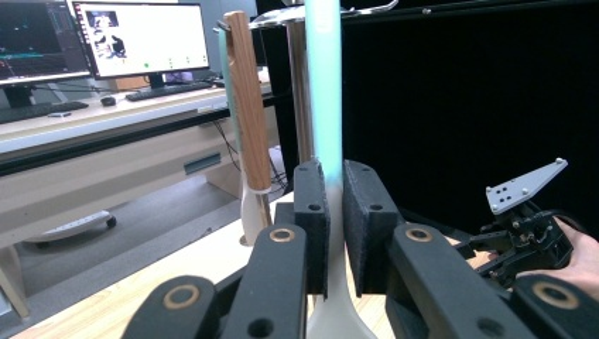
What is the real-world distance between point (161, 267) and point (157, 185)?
1.042 meters

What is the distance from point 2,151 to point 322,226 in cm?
141.5

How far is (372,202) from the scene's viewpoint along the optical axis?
8.1cm

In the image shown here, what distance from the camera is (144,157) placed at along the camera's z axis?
4.715ft

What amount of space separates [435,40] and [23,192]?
1593mm

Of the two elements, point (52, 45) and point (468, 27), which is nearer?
point (468, 27)

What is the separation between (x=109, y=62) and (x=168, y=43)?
0.328 m

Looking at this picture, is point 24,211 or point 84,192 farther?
point 84,192

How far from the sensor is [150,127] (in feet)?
3.686

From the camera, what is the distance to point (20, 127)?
115.0 cm

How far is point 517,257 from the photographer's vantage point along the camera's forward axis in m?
0.330

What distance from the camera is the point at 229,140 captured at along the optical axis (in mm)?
1715

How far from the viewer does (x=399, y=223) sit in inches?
3.06

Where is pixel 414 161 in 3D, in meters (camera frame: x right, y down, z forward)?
(0.457, -0.032, 1.221)

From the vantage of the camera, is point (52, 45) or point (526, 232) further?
point (52, 45)

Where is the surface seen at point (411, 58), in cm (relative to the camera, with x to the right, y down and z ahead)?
(39.6, -39.4, 108.3)

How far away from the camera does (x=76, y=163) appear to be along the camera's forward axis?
1255 millimetres
